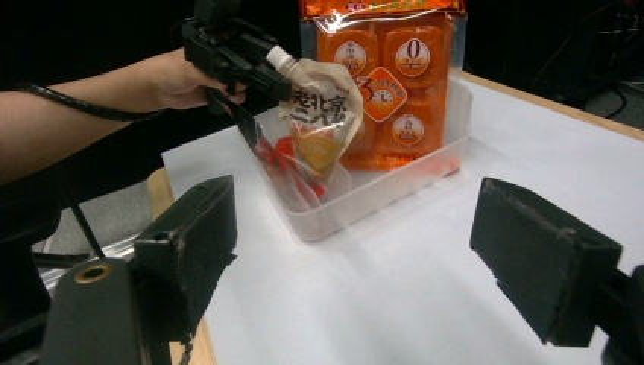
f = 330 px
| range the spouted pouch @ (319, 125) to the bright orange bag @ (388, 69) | 11.0 cm |
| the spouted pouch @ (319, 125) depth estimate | 32.1 cm |
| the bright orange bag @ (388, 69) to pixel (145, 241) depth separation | 30.1 cm |
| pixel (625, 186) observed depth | 32.8 cm |
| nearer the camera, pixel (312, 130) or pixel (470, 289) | pixel (470, 289) |
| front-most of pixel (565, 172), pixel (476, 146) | pixel (565, 172) |
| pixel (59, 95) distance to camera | 35.8 cm |
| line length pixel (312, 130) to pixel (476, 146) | 22.7 cm |
